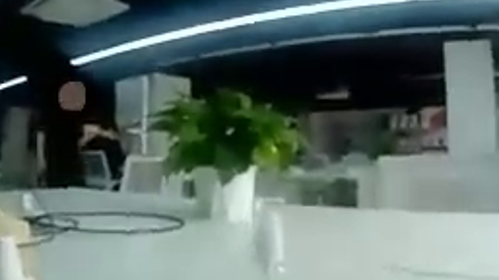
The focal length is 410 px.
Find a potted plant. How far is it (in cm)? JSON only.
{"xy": [226, 135], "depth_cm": 91.3}
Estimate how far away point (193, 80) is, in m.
5.537
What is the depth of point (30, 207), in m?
1.001
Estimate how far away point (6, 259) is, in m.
0.155
